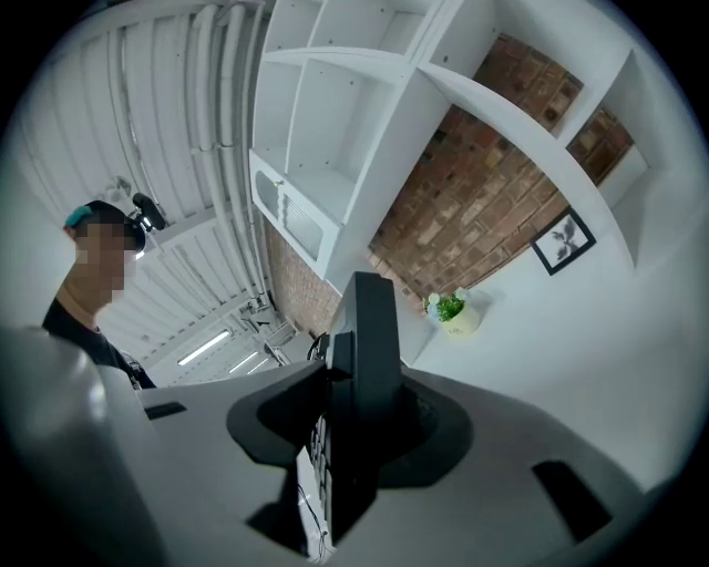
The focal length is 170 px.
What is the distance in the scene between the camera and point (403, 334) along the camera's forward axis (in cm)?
68.7

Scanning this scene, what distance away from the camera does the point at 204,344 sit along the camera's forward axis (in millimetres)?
2307

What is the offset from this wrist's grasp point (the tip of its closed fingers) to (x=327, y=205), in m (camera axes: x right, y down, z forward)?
(-0.081, -0.295, 0.403)

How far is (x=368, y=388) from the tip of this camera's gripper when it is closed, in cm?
3.6

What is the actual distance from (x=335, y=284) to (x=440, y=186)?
55.5 cm

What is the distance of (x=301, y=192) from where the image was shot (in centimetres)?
50.6

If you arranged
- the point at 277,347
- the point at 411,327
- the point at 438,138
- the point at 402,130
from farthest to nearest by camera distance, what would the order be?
the point at 277,347, the point at 411,327, the point at 438,138, the point at 402,130

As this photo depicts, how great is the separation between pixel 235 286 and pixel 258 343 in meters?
2.080

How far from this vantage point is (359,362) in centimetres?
7.8

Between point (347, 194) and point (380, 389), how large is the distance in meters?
0.624

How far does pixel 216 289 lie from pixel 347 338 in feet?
9.977

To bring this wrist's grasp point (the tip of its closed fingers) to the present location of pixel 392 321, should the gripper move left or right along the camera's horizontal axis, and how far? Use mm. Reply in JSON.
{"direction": "right", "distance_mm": 28}

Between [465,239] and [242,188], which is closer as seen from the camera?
[465,239]

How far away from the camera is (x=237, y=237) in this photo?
1.621 m

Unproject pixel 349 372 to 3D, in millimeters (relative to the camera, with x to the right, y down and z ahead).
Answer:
(-3, 49, 82)

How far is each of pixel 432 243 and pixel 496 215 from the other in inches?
10.25

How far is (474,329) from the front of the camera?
47.0 centimetres

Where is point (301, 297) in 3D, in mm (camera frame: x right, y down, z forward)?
(-656, 211, 2021)

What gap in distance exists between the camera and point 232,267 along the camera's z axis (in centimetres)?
218.4

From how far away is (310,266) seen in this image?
72.0 centimetres

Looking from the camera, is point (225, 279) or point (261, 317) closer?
point (225, 279)

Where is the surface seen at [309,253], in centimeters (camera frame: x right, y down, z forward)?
(-19.0, -11.6, 68.8)

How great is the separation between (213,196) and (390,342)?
1.702 m

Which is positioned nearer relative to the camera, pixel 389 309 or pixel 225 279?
pixel 389 309

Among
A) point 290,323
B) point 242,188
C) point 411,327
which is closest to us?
point 411,327

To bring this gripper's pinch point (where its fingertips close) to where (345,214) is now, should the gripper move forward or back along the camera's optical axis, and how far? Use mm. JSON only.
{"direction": "forward", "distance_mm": 399}

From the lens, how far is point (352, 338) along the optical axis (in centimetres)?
8.9
